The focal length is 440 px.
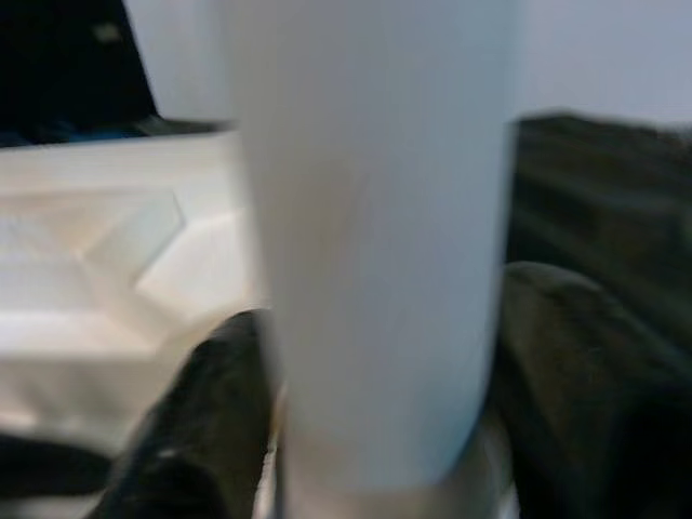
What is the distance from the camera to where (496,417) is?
0.222 ft

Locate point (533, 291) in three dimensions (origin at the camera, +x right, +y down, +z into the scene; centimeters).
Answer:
(2.9, 0.6, 6.7)

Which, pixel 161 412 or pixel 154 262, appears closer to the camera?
pixel 161 412

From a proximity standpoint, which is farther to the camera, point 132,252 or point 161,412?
point 132,252

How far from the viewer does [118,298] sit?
0.249 metres

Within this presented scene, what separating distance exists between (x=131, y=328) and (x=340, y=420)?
199mm

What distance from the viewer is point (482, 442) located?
0.068 metres

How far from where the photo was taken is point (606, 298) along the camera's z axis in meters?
0.066

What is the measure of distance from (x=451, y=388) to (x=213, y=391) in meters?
0.034

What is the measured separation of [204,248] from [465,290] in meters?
0.297

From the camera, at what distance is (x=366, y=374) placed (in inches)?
2.40

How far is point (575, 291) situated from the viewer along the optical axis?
67 millimetres

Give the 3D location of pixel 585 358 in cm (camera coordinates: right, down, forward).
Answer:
(3.3, 1.4, 6.0)

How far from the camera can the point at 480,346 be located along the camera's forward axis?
0.064m

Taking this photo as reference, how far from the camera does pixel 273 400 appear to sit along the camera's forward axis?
0.223 ft

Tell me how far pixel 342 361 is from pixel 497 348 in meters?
0.025

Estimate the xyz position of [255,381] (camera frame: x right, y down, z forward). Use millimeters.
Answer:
(-14, 19, 66)

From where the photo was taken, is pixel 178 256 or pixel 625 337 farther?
pixel 178 256

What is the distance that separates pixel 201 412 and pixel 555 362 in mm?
50

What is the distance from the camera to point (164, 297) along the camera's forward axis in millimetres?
275
